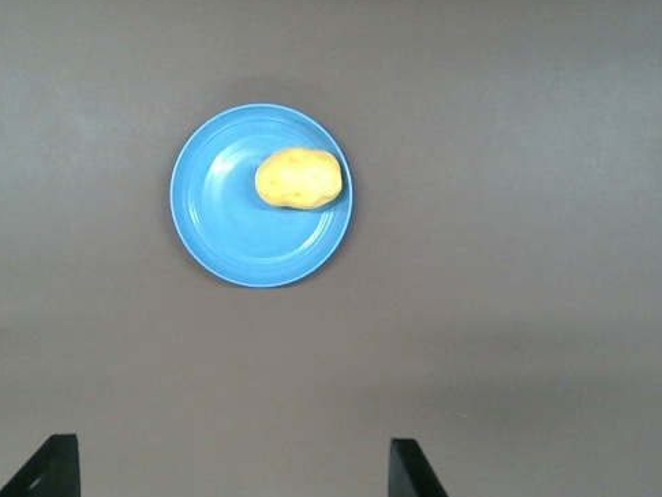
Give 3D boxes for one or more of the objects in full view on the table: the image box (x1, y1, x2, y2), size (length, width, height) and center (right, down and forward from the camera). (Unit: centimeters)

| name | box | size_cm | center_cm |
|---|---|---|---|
| blue plate | [171, 104, 354, 287] | [19.4, 19.3, 1.8] | [-7.7, -5.7, 58.3] |

